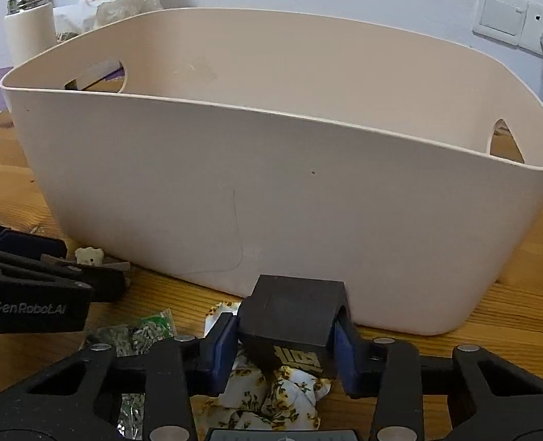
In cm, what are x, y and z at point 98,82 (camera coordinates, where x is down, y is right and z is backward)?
(-20.5, -25.6, -50.2)

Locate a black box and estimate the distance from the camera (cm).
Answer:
(293, 314), 14.0 cm

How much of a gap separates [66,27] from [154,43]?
0.909ft

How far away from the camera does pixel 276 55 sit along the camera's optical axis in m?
0.310

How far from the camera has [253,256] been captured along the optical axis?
0.179 m

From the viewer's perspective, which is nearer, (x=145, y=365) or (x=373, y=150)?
(x=145, y=365)

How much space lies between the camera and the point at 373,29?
273mm

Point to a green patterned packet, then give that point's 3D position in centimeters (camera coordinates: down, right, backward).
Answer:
(144,329), at (5.9, -6.9, -19.5)

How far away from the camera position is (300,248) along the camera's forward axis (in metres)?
0.165

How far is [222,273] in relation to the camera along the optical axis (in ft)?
0.653

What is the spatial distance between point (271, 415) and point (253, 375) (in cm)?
1.8

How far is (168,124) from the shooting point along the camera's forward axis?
0.463 feet

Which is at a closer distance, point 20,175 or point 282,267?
point 282,267

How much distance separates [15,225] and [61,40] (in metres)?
0.366

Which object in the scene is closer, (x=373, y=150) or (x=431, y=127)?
(x=373, y=150)

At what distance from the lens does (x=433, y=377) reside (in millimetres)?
84

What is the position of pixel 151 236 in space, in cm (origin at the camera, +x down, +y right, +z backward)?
(0.8, -6.4, -19.8)

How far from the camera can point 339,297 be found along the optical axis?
15.5 cm

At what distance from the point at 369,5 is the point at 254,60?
0.364m

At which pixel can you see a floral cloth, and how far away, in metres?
[273,394], 0.138 metres
